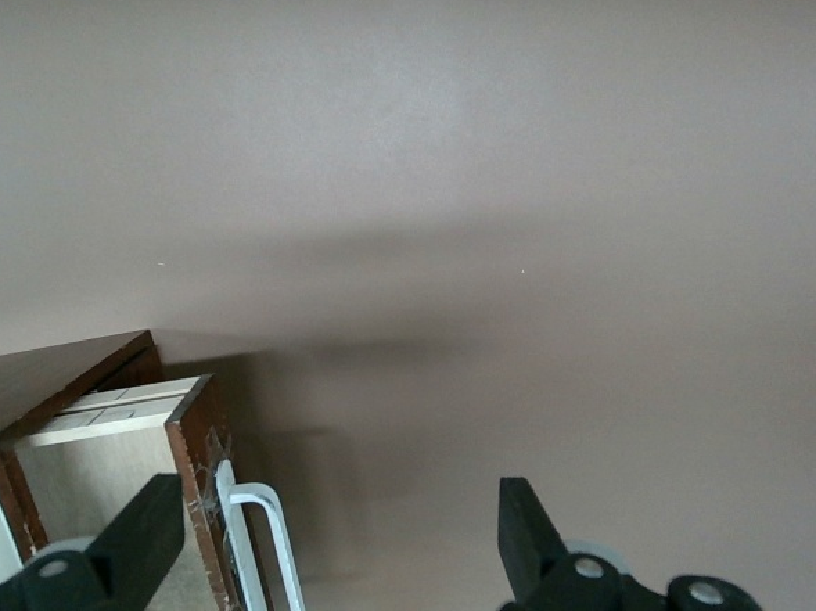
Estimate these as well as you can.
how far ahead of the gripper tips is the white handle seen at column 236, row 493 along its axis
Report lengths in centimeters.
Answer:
Roughly 19.0 cm.
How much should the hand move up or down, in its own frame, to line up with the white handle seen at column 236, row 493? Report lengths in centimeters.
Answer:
12.5 cm down.
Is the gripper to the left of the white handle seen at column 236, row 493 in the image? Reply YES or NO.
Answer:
NO
